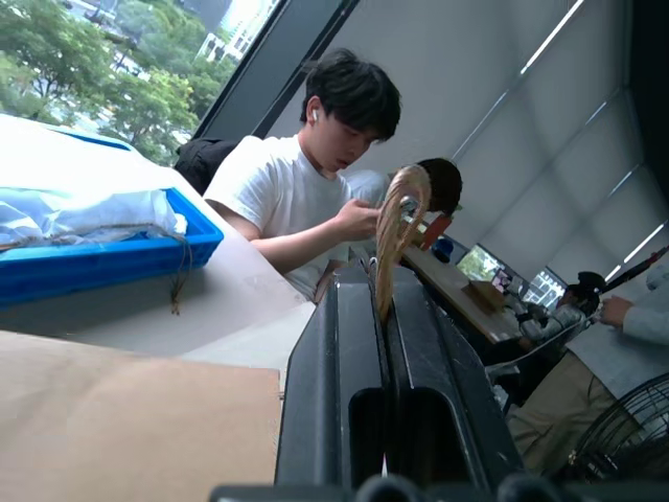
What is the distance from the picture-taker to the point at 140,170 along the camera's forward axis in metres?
0.46

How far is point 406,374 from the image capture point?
0.06m

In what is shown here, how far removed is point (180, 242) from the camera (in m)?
0.47

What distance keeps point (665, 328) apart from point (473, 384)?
1450 mm

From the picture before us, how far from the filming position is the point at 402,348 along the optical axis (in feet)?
0.21

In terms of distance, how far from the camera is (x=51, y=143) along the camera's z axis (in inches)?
16.08

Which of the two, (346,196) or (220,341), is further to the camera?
(346,196)

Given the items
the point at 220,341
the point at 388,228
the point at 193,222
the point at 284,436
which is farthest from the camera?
the point at 193,222

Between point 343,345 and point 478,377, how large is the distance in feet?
0.07

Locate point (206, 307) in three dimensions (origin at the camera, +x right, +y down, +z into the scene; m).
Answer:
(-0.154, 0.068, 0.498)

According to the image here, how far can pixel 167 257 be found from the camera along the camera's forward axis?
47.3 cm

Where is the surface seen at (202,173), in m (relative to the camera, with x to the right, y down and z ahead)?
(-0.291, -0.174, 0.909)

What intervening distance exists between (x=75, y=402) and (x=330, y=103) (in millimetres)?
795

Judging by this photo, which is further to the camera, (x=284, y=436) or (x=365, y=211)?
(x=365, y=211)

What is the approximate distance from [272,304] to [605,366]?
118.9 cm

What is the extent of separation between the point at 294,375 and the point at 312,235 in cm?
81.2

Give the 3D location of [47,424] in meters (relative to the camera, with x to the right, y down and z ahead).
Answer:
(-0.131, 0.079, 0.186)

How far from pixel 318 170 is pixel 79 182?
0.69 meters

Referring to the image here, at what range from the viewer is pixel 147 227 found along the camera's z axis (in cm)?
45.3

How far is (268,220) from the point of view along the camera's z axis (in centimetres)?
92.9

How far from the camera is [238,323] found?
0.52 meters

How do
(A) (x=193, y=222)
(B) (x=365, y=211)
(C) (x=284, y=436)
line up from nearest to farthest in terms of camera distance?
(C) (x=284, y=436), (A) (x=193, y=222), (B) (x=365, y=211)

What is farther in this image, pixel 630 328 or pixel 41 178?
pixel 630 328
